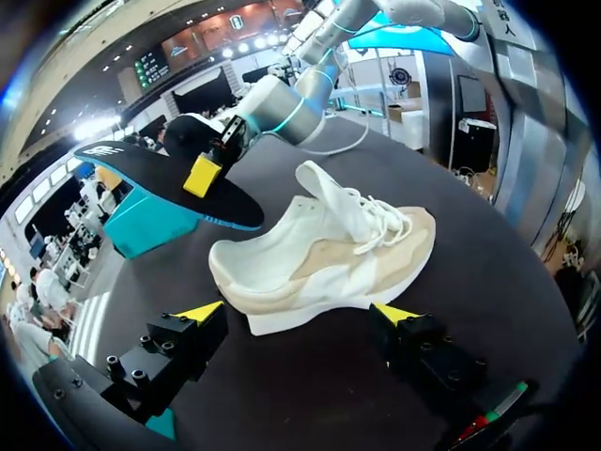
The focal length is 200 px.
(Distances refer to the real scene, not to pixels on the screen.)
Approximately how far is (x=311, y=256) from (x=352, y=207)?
0.055 metres

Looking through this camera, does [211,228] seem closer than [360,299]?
No

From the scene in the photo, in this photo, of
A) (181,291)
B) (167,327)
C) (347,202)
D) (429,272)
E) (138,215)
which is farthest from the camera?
(138,215)

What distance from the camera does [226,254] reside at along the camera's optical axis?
19.3cm

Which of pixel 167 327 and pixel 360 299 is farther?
pixel 360 299

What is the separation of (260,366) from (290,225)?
177 mm

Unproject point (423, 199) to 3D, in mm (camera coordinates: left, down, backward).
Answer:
(-242, -60, -329)

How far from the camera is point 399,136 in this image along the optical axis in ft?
5.767

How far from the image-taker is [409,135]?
161.2 centimetres

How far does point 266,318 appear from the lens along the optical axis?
20.6 cm

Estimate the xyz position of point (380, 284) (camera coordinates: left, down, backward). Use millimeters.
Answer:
(-90, 59, -198)

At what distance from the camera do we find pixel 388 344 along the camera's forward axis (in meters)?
0.075

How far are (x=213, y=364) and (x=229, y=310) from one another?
8.7 cm

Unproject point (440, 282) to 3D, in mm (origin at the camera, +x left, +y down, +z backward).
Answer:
(-191, 69, -209)

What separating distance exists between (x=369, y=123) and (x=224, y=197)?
3737 millimetres

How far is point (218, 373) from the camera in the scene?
0.194 metres

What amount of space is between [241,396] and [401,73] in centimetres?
334.8

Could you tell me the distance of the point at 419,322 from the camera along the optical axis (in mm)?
68

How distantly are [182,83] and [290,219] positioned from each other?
7121mm

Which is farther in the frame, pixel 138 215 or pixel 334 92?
pixel 334 92

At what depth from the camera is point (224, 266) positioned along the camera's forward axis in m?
0.179

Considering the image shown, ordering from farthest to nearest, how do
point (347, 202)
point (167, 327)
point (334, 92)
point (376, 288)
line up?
point (334, 92) → point (376, 288) → point (347, 202) → point (167, 327)

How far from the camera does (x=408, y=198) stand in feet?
1.123
